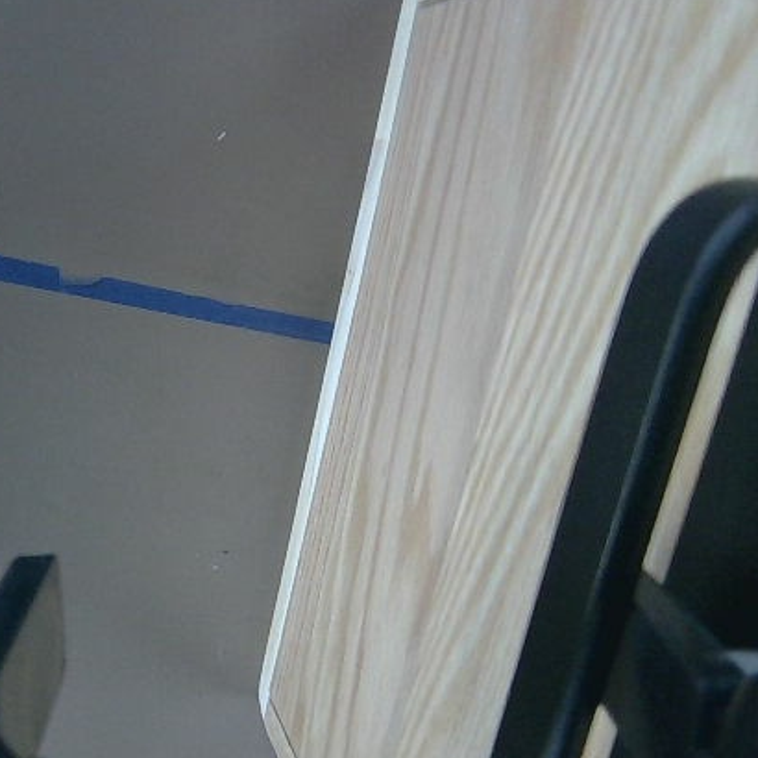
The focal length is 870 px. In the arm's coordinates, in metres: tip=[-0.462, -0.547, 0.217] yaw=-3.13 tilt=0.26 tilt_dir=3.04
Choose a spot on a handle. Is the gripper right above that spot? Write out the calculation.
Handle: pixel (611, 542)
Spot straight below the gripper: (162, 349)
Offset right in the picture ≈ 0.033 m
Offset up in the picture ≈ 0.020 m, after correcting for the viewing angle (in raw pixels, the point is below the landing spot)
Picture right, in the arm's axes = (cos(yaw), sin(yaw)) = (cos(-3.13), sin(-3.13)) = (-1.000, -0.012)
Picture up, in the arm's axes = (-sin(yaw), cos(yaw)) = (0.012, -1.000)
Move = offset right × picture right + offset up × picture up = 0.033 × (-1.000, -0.012) + 0.020 × (0.012, -1.000) = (-0.033, -0.020) m
Target = tip + move = (-0.462, -0.547) + (-0.033, -0.020) = (-0.495, -0.567) m
Distance to move = √((-0.033)² + (-0.020)²) = 0.039 m
Lined up (within 0.02 m)? 0.039 ≥ 0.02, so no
